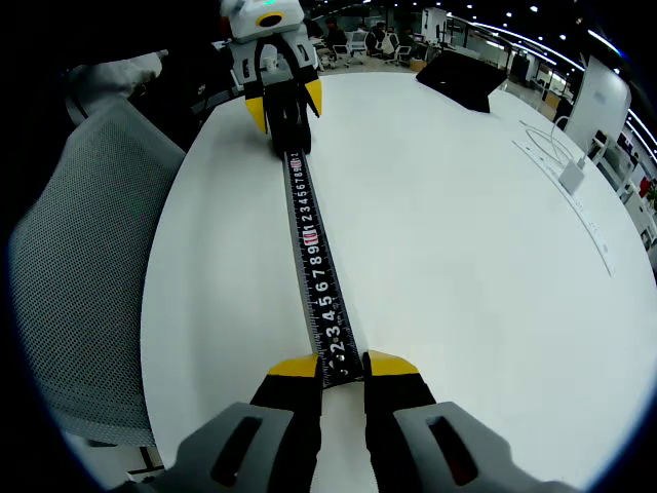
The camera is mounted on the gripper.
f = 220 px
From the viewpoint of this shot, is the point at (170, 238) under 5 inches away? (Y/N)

N

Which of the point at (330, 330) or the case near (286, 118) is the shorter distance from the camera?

The point at (330, 330)

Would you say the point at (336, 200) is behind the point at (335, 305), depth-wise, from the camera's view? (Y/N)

Y

